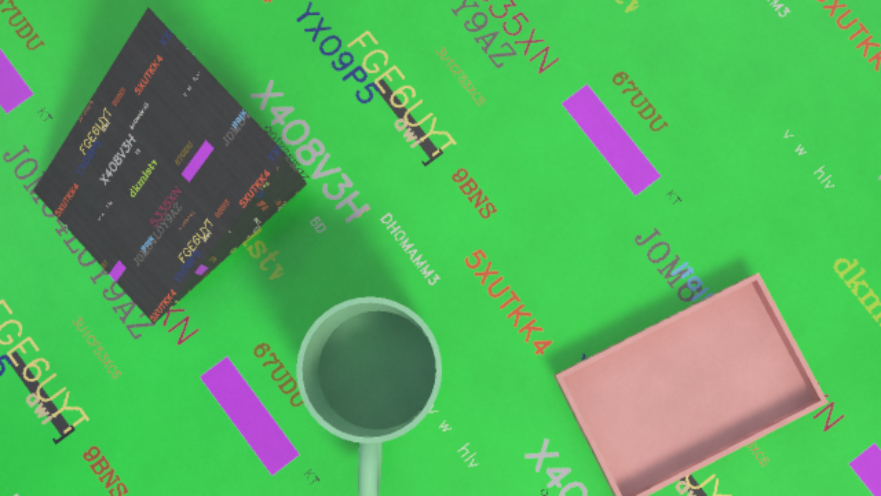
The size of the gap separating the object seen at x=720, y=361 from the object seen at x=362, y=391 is 0.066 m.
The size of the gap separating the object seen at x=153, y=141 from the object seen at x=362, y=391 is 0.073 m.
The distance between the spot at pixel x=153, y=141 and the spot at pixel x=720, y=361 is 0.350 m.
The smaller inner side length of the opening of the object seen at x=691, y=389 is 0.078 m.
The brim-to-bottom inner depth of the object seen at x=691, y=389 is 0.012 m.
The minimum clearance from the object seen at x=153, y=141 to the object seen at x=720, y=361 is 0.186 m.
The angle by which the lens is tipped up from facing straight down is 7 deg.
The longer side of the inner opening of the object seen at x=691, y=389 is 0.128 m.
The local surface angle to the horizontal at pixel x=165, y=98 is 35 deg.
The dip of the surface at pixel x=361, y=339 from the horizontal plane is 0 deg.
